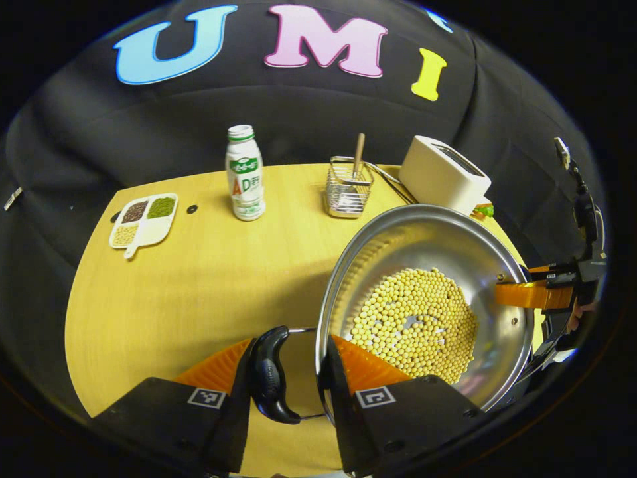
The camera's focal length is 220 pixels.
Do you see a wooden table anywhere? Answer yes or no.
Yes.

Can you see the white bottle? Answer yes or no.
Yes.

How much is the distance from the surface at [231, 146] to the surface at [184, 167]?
About 34.5 centimetres.

